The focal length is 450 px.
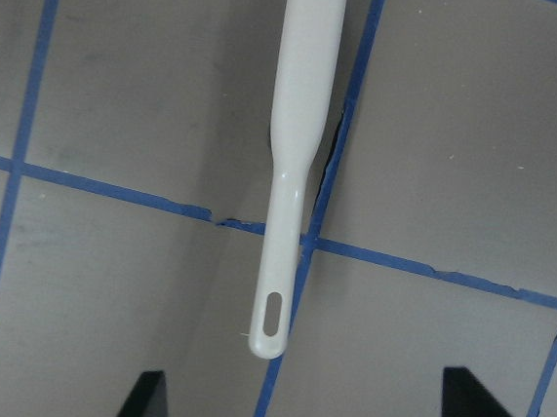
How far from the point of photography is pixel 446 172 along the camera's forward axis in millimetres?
372

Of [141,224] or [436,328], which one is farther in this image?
[436,328]

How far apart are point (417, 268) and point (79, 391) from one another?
0.987 feet

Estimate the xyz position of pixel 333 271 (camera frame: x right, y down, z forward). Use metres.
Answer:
(0.045, 0.052, 0.375)

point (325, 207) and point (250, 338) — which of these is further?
point (325, 207)

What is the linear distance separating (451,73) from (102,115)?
0.903ft

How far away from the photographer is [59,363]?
368 millimetres

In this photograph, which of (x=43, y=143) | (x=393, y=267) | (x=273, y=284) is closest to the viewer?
(x=273, y=284)

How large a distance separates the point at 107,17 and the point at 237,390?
31.7 centimetres

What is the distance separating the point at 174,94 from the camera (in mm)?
348

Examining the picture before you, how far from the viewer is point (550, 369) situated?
0.40 metres

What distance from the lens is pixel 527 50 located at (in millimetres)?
364

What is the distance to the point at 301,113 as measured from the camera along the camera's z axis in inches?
11.93

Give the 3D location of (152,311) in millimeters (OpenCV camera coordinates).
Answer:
(-103, 85, 369)

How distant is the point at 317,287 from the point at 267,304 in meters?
0.10

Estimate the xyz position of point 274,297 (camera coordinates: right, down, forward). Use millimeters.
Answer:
(-3, 58, 294)

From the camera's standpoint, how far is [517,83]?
0.37 m

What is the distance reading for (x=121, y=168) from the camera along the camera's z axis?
35.2cm

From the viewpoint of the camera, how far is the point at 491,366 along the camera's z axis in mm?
397

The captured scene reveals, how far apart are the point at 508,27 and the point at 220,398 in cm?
38.4

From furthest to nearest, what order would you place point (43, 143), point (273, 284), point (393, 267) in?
point (393, 267) → point (43, 143) → point (273, 284)

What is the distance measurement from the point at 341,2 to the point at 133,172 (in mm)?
197

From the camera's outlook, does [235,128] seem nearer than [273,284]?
No
